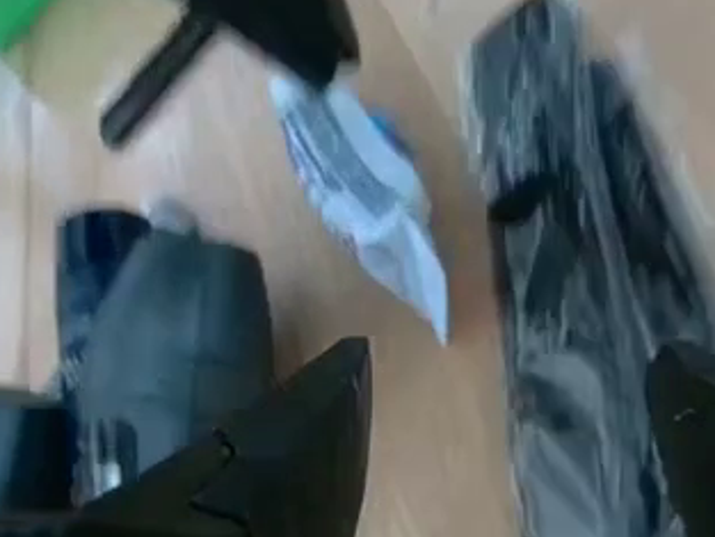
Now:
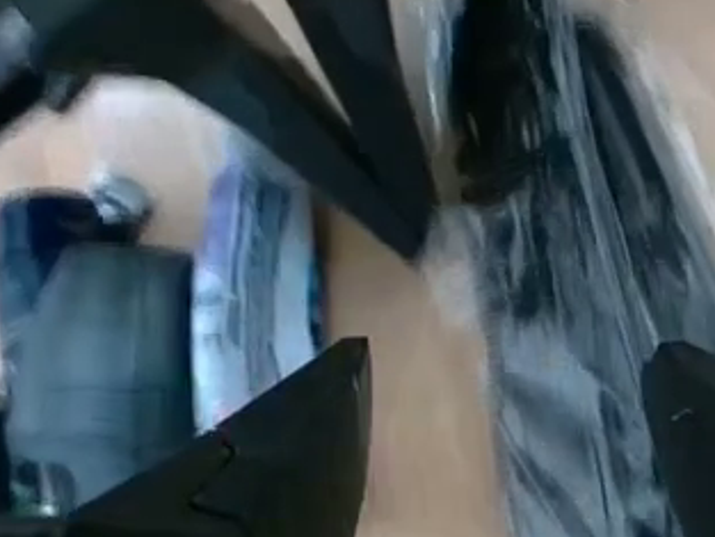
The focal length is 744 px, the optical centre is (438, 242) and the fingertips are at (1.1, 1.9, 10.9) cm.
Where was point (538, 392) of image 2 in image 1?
[549, 380]
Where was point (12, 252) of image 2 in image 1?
[74, 258]
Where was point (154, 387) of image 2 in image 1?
[218, 361]
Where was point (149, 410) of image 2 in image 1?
[212, 381]
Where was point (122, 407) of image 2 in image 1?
[188, 379]
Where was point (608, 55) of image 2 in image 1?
[618, 94]
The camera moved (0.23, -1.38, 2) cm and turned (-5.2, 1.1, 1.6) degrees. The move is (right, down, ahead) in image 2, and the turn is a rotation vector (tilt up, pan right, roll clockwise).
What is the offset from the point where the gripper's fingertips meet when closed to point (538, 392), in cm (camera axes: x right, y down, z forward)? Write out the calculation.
Match in image 1: (549, 380)
Lens distortion: small
Corrected for the turn = (549, 380) rotated by (5.2, -1.1, -1.6) degrees = (536, 308)
Shift in y = 308 − 392 = -84 px
Pixels from centre = 308 − 242 = 66 px
Depth = (focal length × move down − pixels from centre × move ahead) / shift = (744 × (-1.38) − 66 × 2) / (-84) = (-1026.72 − 132) / (-84) = -1158.72 / (-84) = 13.8 cm
Right of the camera = (x − centre x) × depth / focal length = (538 − 438) × 13.8 / 744 = 1.9 cm
Down from the camera = (y − centre y) × depth / focal length = (392 − 242) × 13.8 / 744 = 2.8 cm
Offset = (right, down, depth) − fingertips = (1.9, 2.8, 13.8) − (1.1, 1.9, 10.9) = (0.8, 0.9, 2.9) cm
Would the fingertips close on that exact spot? no
